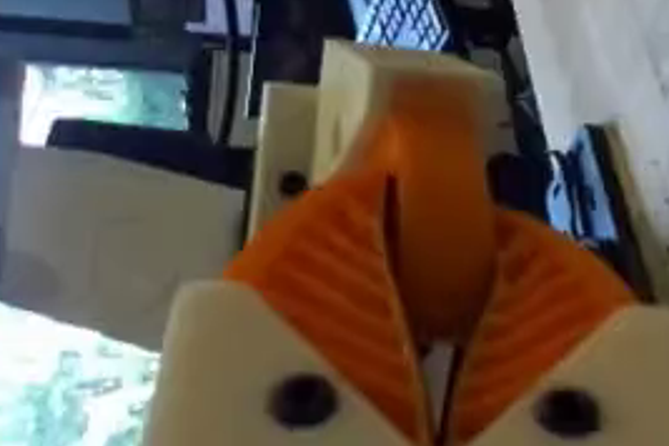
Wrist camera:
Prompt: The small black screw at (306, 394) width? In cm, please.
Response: roughly 1.0 cm

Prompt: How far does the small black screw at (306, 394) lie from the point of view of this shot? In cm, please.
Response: roughly 14.9 cm

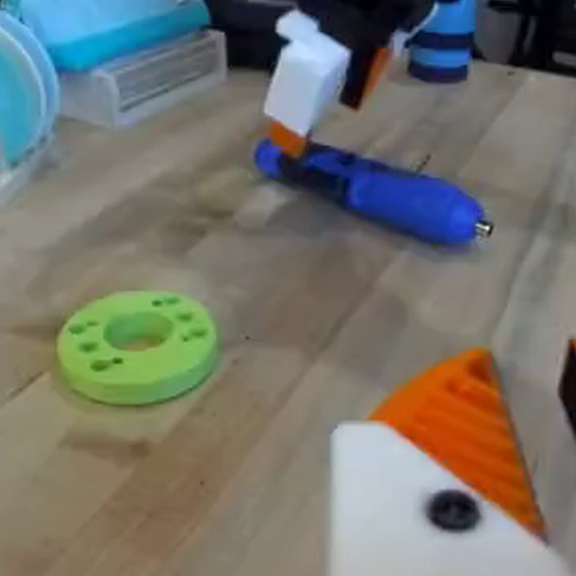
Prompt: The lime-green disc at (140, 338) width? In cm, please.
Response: roughly 8.8 cm

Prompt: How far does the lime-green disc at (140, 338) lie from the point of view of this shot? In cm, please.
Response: roughly 44.4 cm

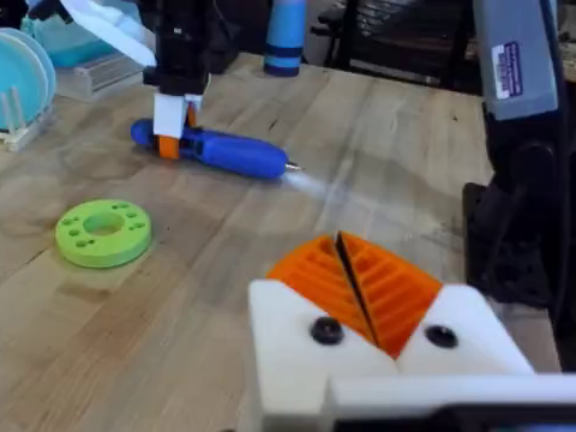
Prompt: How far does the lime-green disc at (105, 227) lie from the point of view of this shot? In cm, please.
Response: roughly 44.2 cm

